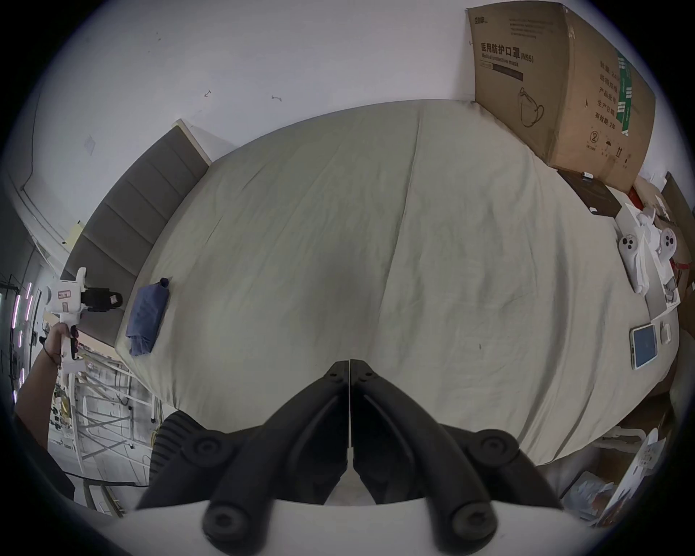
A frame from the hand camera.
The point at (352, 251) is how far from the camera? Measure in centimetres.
Roughly 31.5 cm from the viewpoint.

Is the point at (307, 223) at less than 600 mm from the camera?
yes

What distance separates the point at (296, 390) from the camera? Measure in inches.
I'd say 9.2 in.

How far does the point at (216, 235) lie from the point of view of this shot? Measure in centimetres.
Close to 46.2 cm.

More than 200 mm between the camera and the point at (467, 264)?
yes

